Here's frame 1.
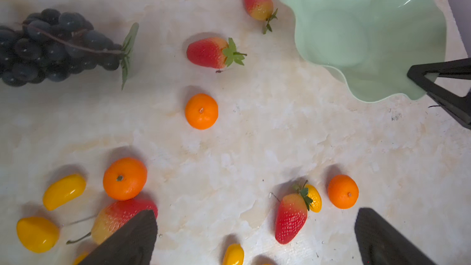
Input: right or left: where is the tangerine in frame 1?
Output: right
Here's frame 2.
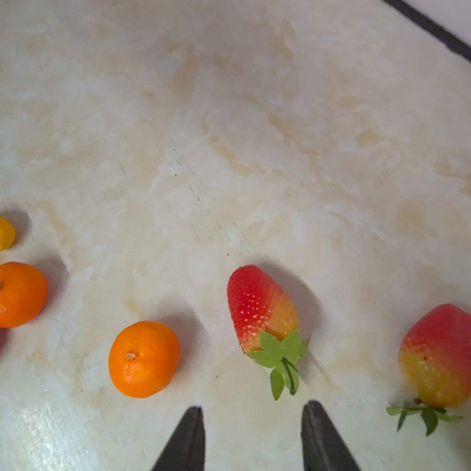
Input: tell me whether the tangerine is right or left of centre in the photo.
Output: left
